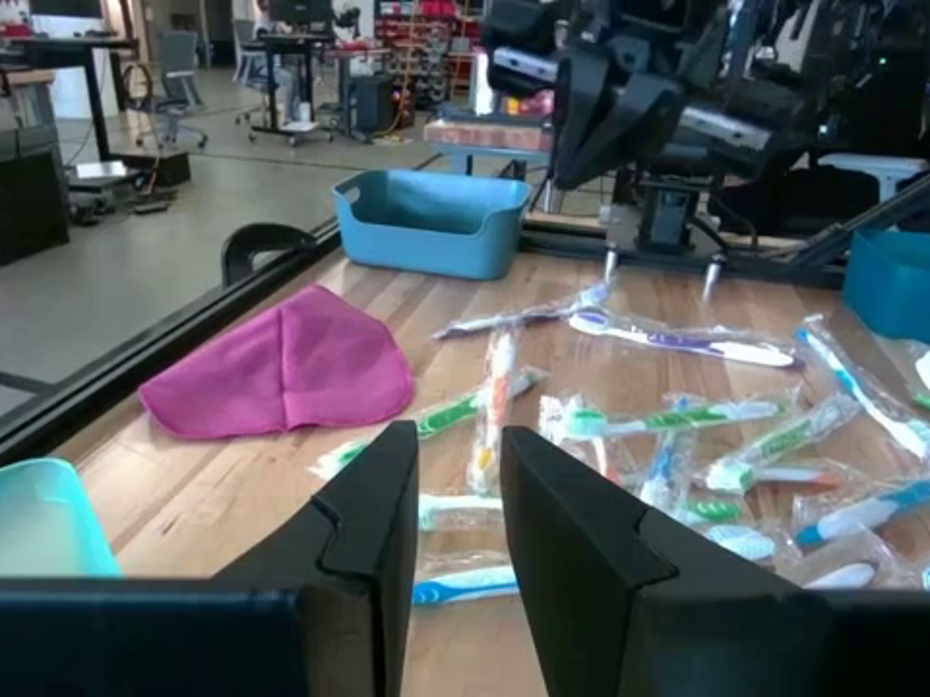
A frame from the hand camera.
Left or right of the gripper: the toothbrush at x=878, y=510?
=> Right.
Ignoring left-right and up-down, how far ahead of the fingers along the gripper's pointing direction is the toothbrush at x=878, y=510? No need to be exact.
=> 19 centimeters.
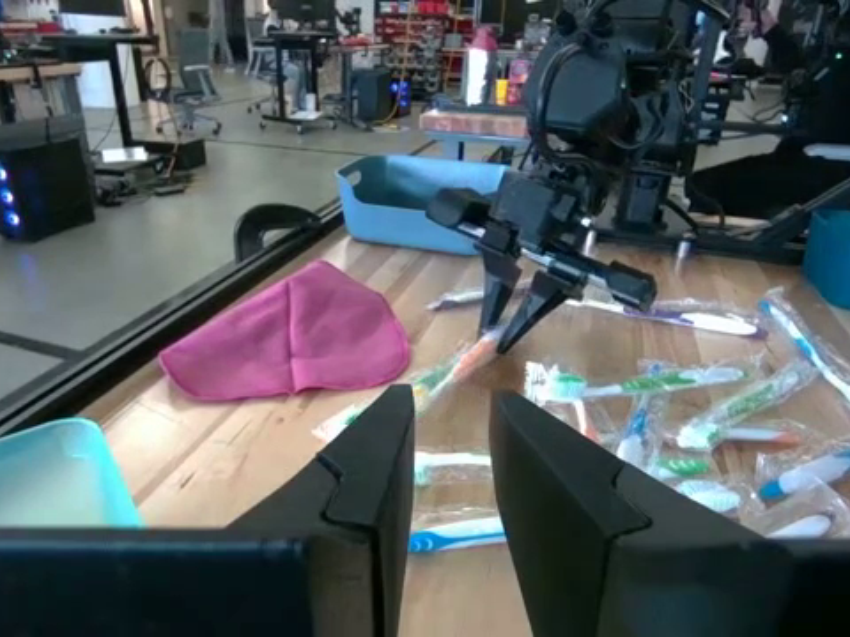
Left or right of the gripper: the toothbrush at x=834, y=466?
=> Right.
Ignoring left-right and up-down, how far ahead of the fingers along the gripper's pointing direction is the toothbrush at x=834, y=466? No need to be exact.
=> 20 centimeters.
